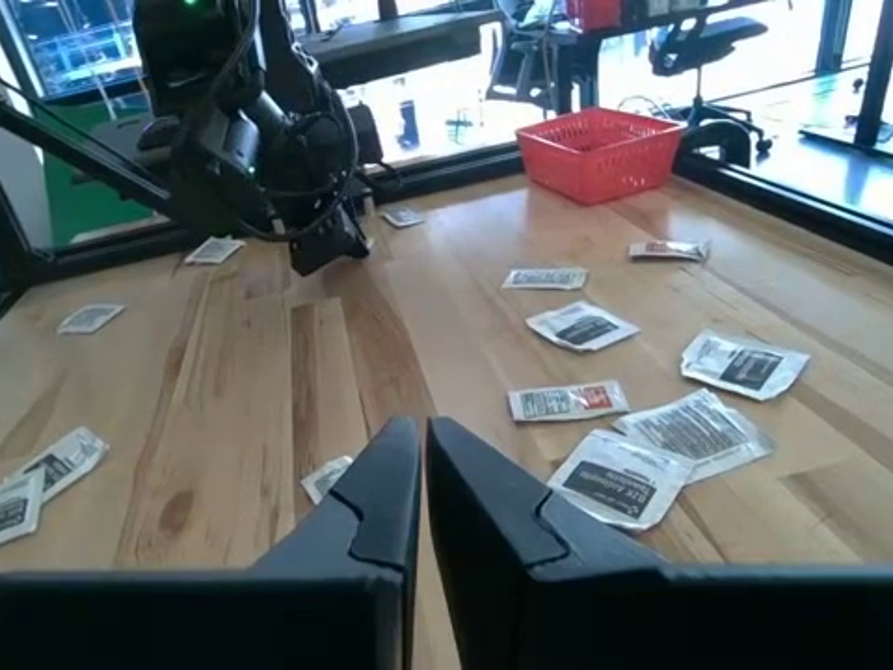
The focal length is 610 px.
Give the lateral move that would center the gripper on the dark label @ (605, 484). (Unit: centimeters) Should be 9.8 centimeters right.
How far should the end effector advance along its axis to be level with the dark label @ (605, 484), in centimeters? 14.4 centimeters along the approach axis.
